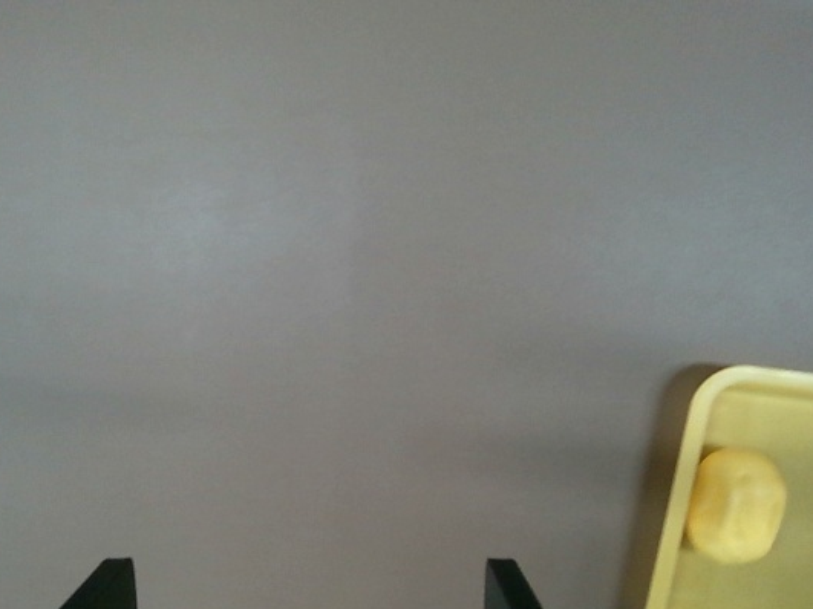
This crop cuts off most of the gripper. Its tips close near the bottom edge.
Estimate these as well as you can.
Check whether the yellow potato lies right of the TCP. yes
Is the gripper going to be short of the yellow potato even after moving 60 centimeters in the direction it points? no
